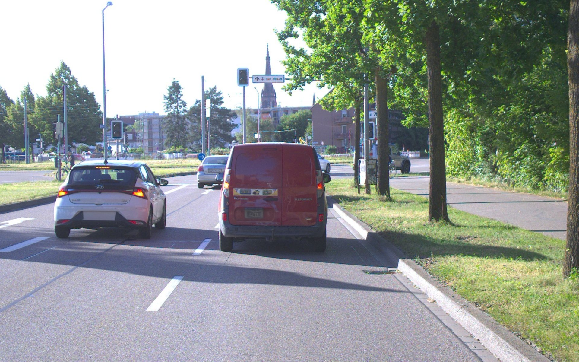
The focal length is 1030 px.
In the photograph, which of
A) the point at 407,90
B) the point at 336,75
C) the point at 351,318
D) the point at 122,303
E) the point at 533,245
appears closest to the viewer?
the point at 351,318

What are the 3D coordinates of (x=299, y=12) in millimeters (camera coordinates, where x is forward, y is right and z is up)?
(29726, 343, 4701)

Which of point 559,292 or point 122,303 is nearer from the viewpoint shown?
point 559,292

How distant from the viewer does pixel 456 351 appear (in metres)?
8.50

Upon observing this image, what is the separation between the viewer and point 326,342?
8835mm

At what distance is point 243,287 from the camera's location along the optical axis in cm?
1243

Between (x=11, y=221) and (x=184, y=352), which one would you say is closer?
(x=184, y=352)

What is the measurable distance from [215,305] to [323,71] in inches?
1071

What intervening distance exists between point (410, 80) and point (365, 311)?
22.6m

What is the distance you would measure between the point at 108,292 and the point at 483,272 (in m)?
4.46

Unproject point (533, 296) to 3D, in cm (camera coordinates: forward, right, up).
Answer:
(1005, 239, -116)

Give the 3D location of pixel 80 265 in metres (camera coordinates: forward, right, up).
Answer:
(14.53, -2.91, -1.24)

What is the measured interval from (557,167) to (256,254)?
44.7ft

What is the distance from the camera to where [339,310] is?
34.9 ft

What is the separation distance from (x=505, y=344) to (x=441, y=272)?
4.69 metres

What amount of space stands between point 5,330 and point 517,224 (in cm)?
1331

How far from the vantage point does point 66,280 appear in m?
12.9

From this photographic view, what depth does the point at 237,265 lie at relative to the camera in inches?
593

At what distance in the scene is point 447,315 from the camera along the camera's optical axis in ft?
33.9

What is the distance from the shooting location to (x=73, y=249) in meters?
17.0

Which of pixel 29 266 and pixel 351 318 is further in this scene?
pixel 29 266

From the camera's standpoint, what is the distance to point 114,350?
8.32 m

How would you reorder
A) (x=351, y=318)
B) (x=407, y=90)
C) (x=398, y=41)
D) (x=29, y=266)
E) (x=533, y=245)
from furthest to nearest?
(x=407, y=90) → (x=398, y=41) → (x=533, y=245) → (x=29, y=266) → (x=351, y=318)
